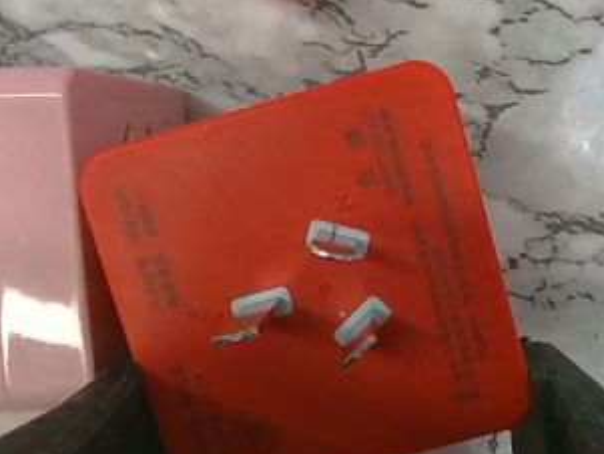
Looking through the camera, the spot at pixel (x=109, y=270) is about 12.6 centimetres away.
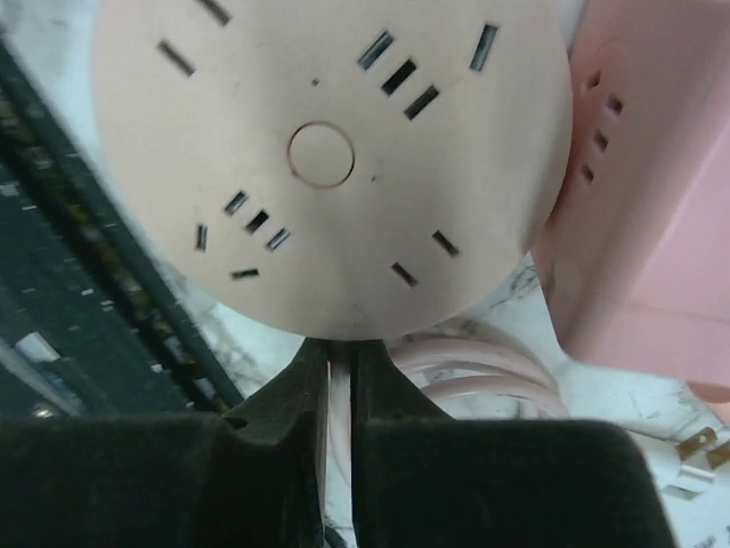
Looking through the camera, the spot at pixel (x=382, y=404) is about 8.2 centimetres away.
